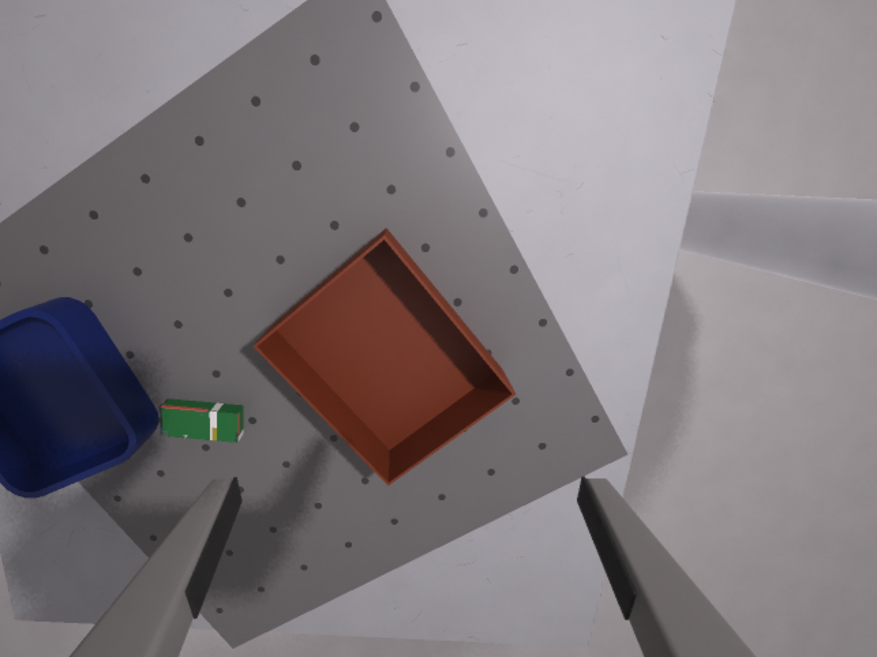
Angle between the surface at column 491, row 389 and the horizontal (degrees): 90
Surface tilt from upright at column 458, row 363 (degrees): 90
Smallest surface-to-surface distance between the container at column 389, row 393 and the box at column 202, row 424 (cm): 5.8
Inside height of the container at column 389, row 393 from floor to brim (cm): 4.2
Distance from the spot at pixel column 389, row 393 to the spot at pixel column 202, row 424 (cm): 13.6
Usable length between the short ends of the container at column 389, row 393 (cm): 12.7
